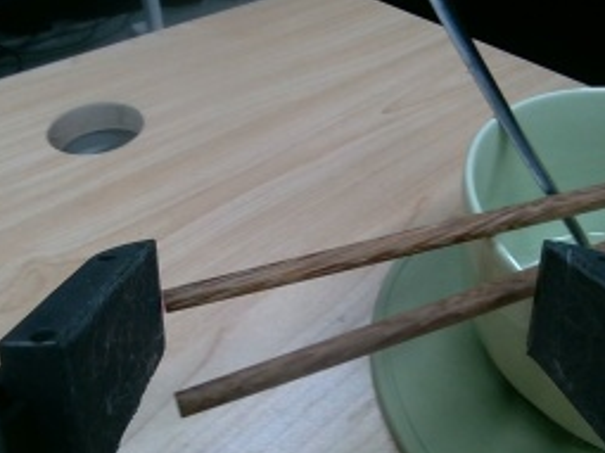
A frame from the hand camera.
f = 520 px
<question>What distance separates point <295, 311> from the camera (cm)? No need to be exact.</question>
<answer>19 cm</answer>
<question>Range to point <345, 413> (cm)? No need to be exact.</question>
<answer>16 cm</answer>
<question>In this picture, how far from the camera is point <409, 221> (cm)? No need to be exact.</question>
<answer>23 cm</answer>
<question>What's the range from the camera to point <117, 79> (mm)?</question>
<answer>314 mm</answer>
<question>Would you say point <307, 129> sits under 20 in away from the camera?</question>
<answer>yes</answer>
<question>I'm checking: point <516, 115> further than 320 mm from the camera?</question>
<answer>no</answer>
